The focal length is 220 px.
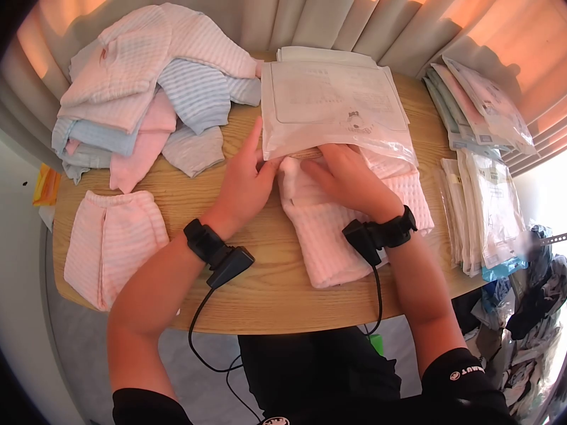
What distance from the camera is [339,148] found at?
270mm

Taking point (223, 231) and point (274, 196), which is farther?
point (274, 196)

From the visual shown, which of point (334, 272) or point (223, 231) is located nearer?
point (223, 231)

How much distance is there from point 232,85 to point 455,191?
0.498 meters

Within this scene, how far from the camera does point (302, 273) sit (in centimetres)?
31.7

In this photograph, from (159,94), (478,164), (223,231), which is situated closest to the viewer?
(223,231)

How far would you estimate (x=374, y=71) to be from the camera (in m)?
0.367

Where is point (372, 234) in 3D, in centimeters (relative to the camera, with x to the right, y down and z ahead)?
(12.1, 3.1, 28.0)

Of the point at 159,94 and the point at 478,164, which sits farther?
the point at 478,164

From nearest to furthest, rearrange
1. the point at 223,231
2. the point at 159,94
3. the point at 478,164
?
1. the point at 223,231
2. the point at 159,94
3. the point at 478,164

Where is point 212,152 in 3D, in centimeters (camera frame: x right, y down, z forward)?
(-11.9, -9.8, 33.7)

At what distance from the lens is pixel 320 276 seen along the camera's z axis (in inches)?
11.55

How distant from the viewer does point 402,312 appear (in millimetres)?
303

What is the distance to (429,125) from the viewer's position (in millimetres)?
421

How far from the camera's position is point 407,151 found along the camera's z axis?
32.6cm

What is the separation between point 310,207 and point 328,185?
1.68 inches

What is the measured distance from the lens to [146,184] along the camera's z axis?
31.9 cm

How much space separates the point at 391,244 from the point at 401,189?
116mm

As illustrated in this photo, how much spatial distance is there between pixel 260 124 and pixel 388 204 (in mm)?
206

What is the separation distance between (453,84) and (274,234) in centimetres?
56.1

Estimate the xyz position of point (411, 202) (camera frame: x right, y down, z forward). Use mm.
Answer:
(221, -16, 329)

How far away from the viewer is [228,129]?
36.1 centimetres

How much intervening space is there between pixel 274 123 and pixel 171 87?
18.8 cm
